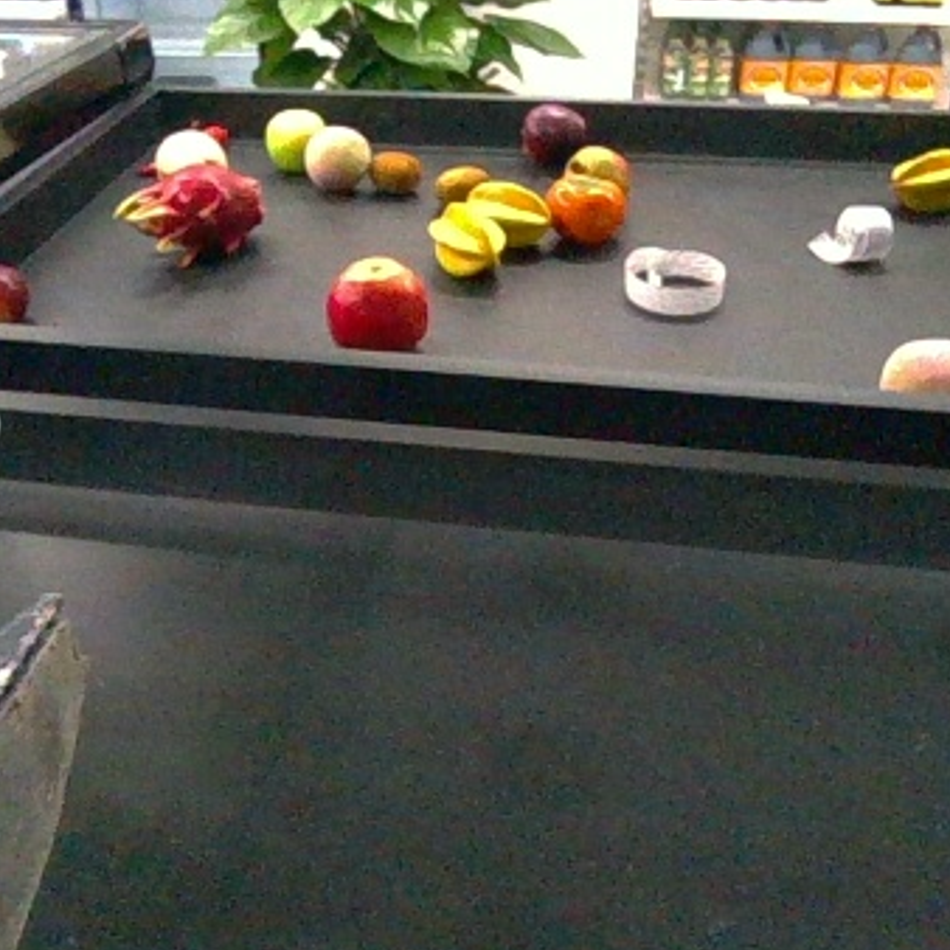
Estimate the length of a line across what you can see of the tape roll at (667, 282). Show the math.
Physical span ≈ 10.0 cm
Edge pixels: (624, 279), (724, 287)
Apparent span = √((724 − 624)² + (287 − 279)²) = 100 px
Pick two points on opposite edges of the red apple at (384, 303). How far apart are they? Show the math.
Physical span ≈ 9.2 cm
Edge pixels: (327, 303), (428, 303)
Apparent span = 428 − 327 = 101 px
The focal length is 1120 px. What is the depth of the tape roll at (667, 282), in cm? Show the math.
Distance = focal length × physical span ÷ apparent span = 1120 × 10.0 ÷ 100 = 112.0 cm
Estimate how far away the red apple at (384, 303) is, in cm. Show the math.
Distance = focal length × physical span ÷ apparent span = 1120 × 9.2 ÷ 101 = 102.0 cm
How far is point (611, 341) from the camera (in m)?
1.058
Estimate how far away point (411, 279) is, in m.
1.036
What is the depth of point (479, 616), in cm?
73.8
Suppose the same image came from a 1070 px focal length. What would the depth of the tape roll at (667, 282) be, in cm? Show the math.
Distance = focal length × physical span ÷ apparent span = 1070 × 10.0 ÷ 100 = 107.0 cm
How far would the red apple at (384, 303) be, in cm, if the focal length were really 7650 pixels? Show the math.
Distance = focal length × physical span ÷ apparent span = 7650 × 9.2 ÷ 101 = 696.8 cm
